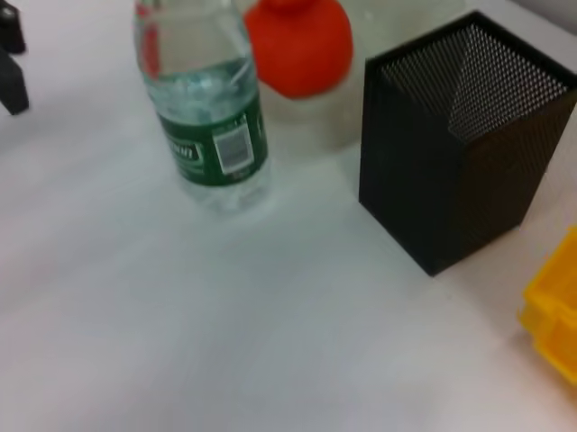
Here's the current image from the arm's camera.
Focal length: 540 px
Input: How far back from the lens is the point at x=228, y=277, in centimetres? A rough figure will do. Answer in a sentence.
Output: From where the picture was taken, the point at x=228, y=277 is about 32 cm away.
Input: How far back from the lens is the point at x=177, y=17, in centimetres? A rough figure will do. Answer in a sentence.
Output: From where the picture was taken, the point at x=177, y=17 is about 25 cm away.
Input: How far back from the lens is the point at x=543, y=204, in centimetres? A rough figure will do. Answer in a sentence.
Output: From where the picture was taken, the point at x=543, y=204 is about 34 cm away.
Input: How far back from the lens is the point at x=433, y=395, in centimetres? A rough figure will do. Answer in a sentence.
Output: From where the picture was taken, the point at x=433, y=395 is about 27 cm away.
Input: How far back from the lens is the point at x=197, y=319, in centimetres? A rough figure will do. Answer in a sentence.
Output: From where the picture was taken, the point at x=197, y=319 is about 31 cm away.
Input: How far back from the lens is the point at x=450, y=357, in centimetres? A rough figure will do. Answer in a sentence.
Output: From where the picture was taken, the point at x=450, y=357 is about 28 cm away.
